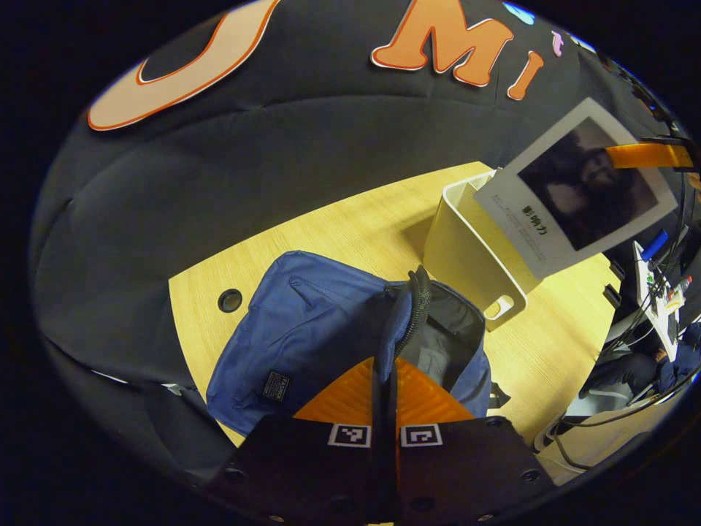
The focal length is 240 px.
Question: So how far away from us is the spot at (288,399) in this picture?
Answer: It's about 23.7 centimeters away.

Question: So how far away from us is the spot at (362,98) in this picture?
Answer: It's about 32.7 centimeters away.

Question: Any idea how far the spot at (362,98) is from the spot at (288,399)?
Answer: I get 54.6 centimeters.

